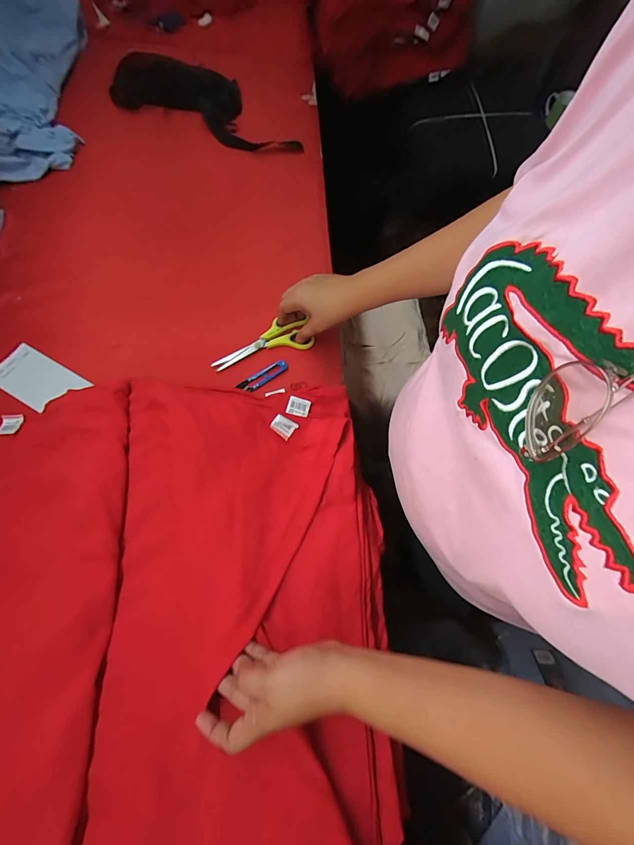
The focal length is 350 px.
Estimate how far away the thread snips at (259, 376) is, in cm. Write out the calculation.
Opposite edges: (240, 389), (286, 362)
True span across the view ≈ 9.0 cm
Span in the image = √((286 − 240)² + (389 − 362)²) = 53 px
Distance = focal length × true span ÷ span in the image = 350 × 9.0 ÷ 53 = 59.4 cm
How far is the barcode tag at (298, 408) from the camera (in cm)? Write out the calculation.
Opposite edges: (287, 403), (309, 410)
True span across the view ≈ 3.6 cm
Span in the image = √((309 − 287)² + (410 − 403)²) = 23 px
Distance = focal length × true span ÷ span in the image = 350 × 3.6 ÷ 23 = 54.8 cm
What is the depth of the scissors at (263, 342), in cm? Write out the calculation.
Opposite edges: (211, 363), (313, 337)
True span across the view ≈ 18.3 cm
Span in the image = √((313 − 211)² + (363 − 337)²) = 105 px
Distance = focal length × true span ÷ span in the image = 350 × 18.3 ÷ 105 = 61.0 cm
